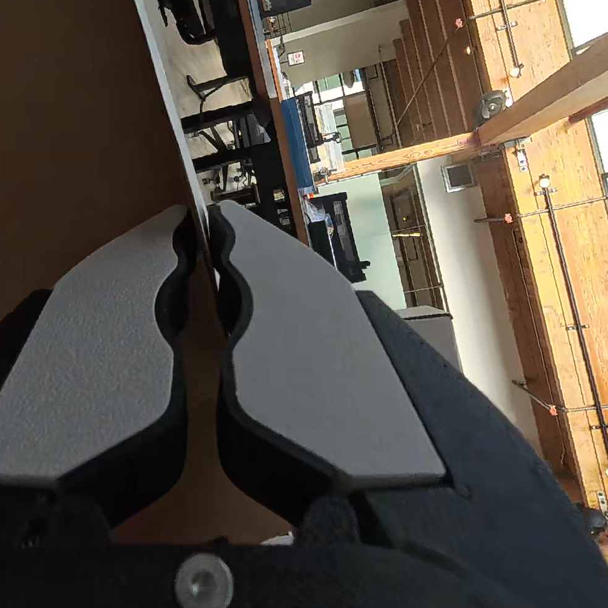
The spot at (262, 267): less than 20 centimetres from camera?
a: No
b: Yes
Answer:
b
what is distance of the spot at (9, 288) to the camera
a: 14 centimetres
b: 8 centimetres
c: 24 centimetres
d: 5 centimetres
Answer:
a
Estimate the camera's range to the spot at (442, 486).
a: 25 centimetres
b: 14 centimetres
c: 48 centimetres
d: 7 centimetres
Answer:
d
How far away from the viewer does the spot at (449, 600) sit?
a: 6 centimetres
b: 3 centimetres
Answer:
a
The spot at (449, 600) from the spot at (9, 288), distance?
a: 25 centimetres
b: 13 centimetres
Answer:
b
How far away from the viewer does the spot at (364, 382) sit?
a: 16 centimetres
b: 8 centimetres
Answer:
b
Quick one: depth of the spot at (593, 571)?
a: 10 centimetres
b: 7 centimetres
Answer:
b
